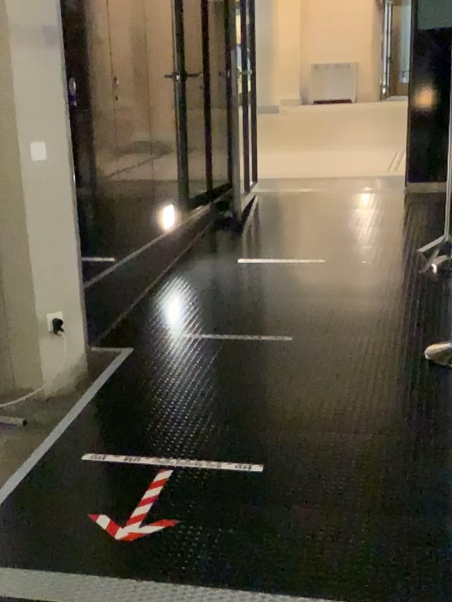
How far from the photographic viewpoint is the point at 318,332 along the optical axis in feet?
16.4

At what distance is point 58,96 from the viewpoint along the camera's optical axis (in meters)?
4.62

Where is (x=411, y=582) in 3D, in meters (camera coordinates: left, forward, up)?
(-0.55, 2.79, -0.84)

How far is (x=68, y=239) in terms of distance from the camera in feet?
15.6

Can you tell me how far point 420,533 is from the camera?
3.06 metres

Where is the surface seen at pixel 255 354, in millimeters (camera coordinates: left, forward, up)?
(-148, 4770, -273)

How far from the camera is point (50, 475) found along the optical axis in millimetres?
3566

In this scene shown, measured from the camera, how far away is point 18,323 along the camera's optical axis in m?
4.63

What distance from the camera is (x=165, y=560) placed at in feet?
9.68

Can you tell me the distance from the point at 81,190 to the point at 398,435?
83.9 inches

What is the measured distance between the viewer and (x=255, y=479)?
11.2 feet

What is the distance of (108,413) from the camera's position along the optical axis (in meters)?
4.22

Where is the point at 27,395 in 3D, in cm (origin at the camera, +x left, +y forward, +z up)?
(99, 467, -47)
